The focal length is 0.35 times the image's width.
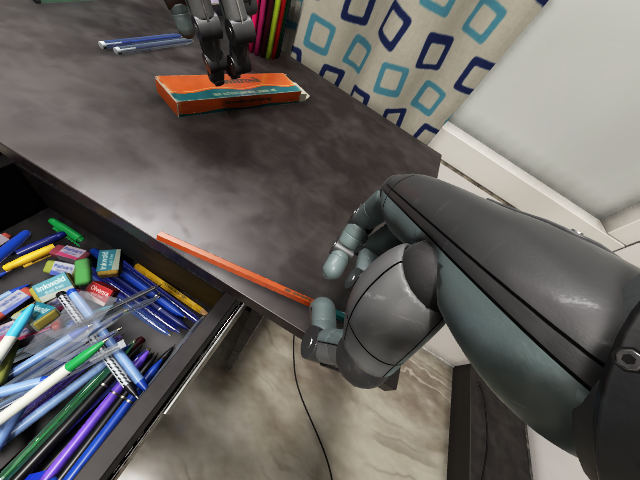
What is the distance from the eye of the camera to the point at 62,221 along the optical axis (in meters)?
0.286

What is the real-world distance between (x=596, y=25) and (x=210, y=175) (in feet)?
1.991

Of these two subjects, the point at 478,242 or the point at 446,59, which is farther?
the point at 446,59

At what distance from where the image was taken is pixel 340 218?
0.284 meters

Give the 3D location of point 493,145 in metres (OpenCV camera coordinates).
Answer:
(0.375, -0.204, 0.531)

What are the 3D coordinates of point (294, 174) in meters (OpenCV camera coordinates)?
(-0.031, -0.079, 0.296)

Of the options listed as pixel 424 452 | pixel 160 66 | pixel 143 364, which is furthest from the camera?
pixel 424 452

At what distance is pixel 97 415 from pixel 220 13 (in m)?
0.611

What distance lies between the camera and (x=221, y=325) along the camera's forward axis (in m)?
0.249

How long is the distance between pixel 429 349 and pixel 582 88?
101.1cm

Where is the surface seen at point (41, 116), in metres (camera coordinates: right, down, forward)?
(-0.247, -0.109, 0.217)

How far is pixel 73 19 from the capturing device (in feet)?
0.992

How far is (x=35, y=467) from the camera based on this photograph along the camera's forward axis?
178mm

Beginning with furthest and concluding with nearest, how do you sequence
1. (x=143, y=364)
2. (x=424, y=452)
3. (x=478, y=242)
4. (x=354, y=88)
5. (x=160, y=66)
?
(x=424, y=452) → (x=354, y=88) → (x=160, y=66) → (x=143, y=364) → (x=478, y=242)

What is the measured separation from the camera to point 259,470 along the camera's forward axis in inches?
27.52

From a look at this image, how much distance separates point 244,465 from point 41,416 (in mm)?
709

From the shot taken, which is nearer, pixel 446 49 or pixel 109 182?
pixel 109 182

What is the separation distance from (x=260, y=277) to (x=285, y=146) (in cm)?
19.1

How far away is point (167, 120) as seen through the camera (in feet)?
0.882

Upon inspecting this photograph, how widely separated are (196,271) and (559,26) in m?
0.633

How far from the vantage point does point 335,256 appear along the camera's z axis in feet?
0.636

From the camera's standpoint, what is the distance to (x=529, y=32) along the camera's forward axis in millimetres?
405

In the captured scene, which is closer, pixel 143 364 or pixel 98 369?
pixel 98 369
